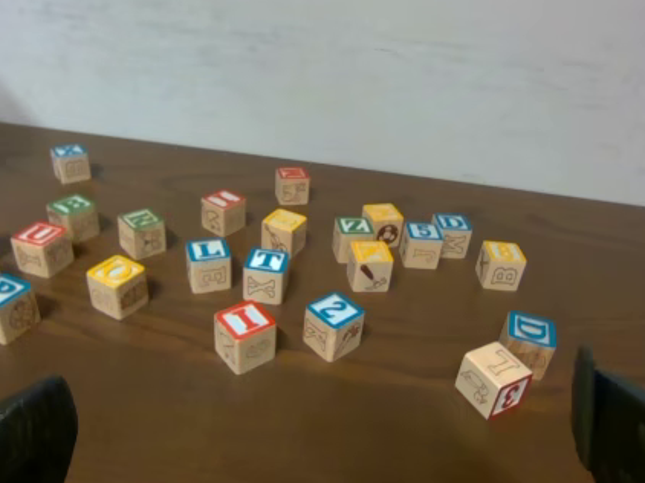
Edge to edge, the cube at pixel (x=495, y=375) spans 4.6 centimeters.
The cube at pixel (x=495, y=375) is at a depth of 29.7 centimeters.
